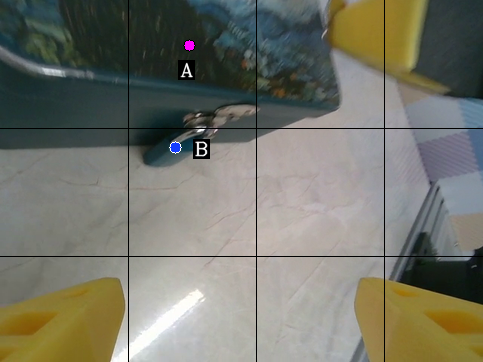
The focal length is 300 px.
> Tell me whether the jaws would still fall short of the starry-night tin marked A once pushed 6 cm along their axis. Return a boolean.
False
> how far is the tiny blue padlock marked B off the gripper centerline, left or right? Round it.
Left by 3 cm.
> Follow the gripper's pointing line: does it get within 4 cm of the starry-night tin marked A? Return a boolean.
False
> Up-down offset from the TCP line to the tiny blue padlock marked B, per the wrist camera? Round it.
Up by 2 cm.
